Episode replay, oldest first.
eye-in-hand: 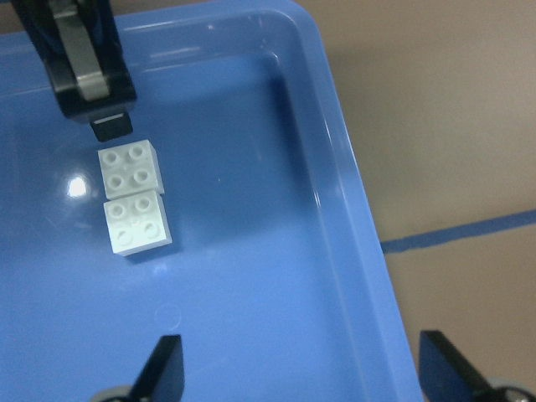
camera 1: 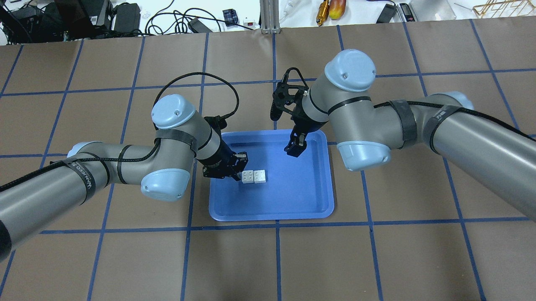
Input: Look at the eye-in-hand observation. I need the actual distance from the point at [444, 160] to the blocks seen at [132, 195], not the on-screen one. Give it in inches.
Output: about 8.5 inches
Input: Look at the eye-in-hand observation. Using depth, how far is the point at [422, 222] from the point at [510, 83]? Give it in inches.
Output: about 5.2 inches
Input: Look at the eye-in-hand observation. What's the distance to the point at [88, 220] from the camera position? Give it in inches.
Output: about 10.3 inches
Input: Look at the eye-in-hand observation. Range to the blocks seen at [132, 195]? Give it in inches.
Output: about 9.7 inches
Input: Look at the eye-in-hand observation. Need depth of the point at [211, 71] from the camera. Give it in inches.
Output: about 11.2 inches
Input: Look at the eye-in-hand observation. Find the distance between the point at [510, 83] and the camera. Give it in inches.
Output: about 11.6 inches
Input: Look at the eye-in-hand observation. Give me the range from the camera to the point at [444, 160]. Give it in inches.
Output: about 11.0 inches
